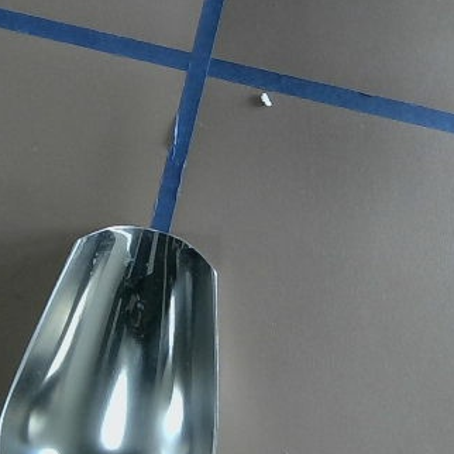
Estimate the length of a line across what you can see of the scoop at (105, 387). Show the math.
Actual size: about 9.6 cm
Edges: (11, 387), (216, 387)
Size in pixels = 216 - 11 = 205 px
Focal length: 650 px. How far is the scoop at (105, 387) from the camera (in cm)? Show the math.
Depth = focal length * actual size / size in pixels = 650 * 9.6 / 205 = 30.4 cm
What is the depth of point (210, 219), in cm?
33.4
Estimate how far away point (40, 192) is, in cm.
33.3
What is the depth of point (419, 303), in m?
0.335
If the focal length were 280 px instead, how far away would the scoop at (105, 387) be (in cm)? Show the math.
Depth = focal length * actual size / size in pixels = 280 * 9.6 / 205 = 13.1 cm
